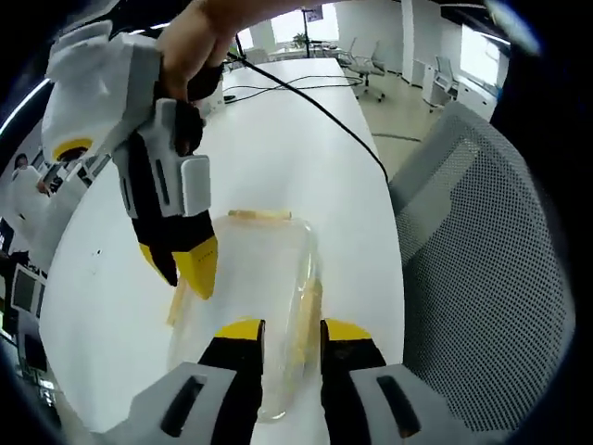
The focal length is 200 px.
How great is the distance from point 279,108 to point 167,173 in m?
0.515

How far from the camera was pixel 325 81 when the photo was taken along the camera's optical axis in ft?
2.087

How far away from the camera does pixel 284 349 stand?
6.67 inches

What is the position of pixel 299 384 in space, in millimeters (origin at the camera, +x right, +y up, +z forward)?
(6, -150, 146)

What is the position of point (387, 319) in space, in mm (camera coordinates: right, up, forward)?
(97, -93, 170)

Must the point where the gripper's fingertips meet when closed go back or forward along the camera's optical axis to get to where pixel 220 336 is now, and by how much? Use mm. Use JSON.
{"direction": "back", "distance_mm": 43}

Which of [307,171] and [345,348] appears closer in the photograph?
[345,348]

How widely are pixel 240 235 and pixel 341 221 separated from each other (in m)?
0.132

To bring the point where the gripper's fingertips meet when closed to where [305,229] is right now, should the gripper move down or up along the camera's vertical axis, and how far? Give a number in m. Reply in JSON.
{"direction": "up", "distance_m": 0.050}

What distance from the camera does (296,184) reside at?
29.2 centimetres

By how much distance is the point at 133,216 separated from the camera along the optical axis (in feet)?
0.384

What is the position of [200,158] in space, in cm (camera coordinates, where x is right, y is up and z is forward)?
(-4.8, 3.6, 8.8)

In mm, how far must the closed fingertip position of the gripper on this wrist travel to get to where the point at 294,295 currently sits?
79

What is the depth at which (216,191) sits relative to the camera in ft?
1.020

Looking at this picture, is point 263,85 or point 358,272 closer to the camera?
point 358,272

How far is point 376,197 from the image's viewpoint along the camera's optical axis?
26.0 cm

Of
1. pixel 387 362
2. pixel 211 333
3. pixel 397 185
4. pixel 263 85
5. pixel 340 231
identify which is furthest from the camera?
pixel 263 85

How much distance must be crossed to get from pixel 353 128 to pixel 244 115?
0.320m

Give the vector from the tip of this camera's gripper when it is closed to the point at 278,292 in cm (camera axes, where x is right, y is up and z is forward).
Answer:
(-1.4, -1.8, 8.0)

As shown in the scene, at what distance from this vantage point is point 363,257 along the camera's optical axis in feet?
0.701

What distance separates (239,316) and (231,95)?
858mm

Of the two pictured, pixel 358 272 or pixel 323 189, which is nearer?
pixel 358 272

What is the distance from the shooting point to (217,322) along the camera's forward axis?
0.627ft

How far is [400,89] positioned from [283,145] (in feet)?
13.482

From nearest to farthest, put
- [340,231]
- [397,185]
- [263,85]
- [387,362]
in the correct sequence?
1. [387,362]
2. [340,231]
3. [397,185]
4. [263,85]

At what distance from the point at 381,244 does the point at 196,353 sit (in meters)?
0.253

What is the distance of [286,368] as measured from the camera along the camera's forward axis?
157 millimetres
